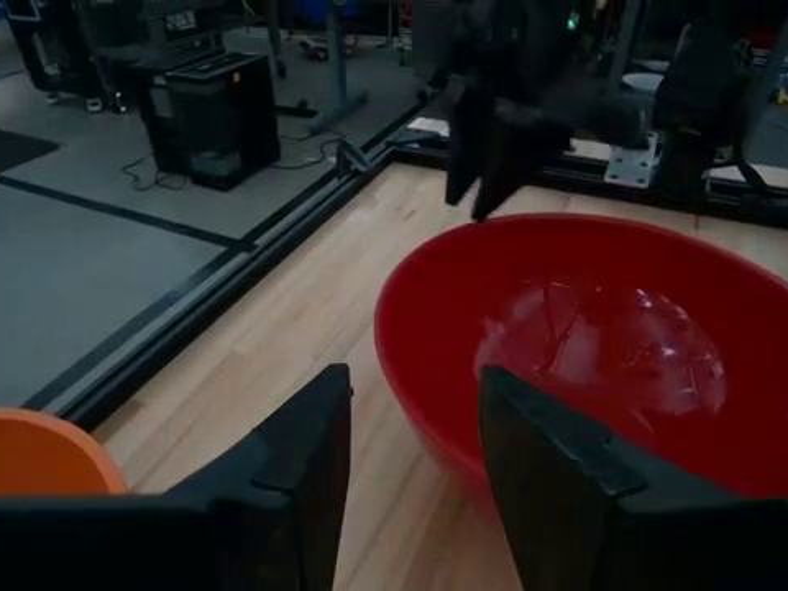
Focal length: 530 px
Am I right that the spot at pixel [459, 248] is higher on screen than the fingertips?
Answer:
Yes
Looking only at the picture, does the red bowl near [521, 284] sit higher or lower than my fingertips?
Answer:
Higher
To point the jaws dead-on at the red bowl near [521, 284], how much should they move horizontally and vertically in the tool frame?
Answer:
9.3 cm to the right, 6.5 cm down
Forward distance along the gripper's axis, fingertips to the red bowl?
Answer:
About 27.0 cm
